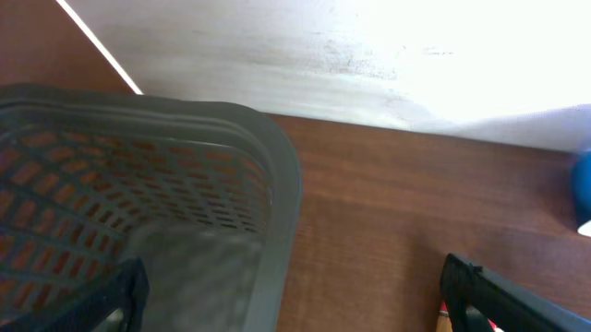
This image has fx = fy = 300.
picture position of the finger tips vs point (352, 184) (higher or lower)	lower
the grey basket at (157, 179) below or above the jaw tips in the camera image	above
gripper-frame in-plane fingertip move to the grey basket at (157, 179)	151 millimeters to the left, then 83 millimeters down
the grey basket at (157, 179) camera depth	326 millimeters
